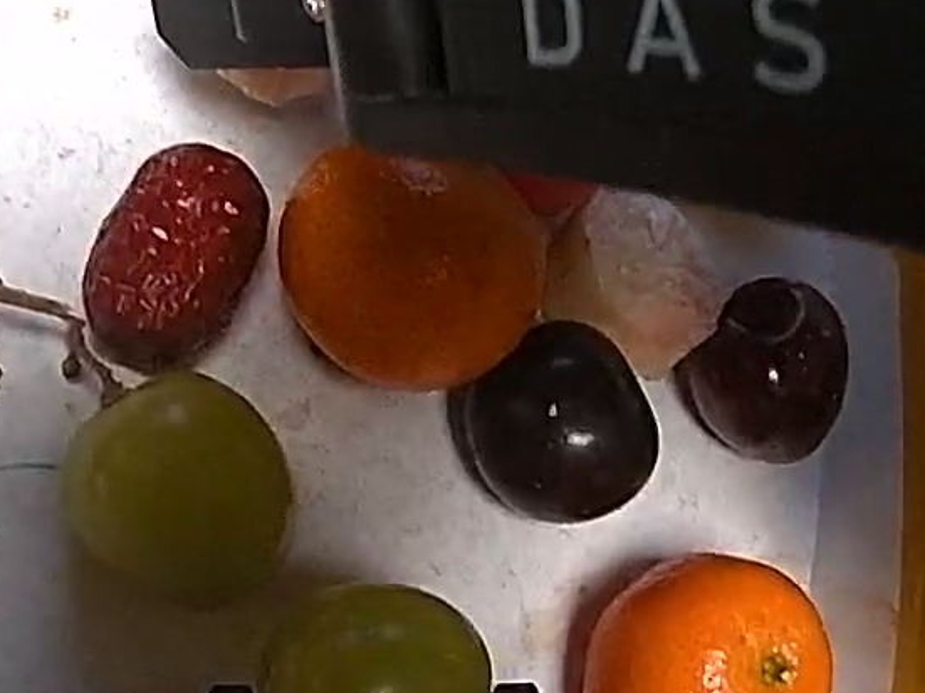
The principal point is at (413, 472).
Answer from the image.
(1) Please provide the camera-relative position of the green grape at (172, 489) as an (x, y, z) triple in cm, using the convention x right, y down, z forward.
Solution: (-2.1, 0.4, 11.1)
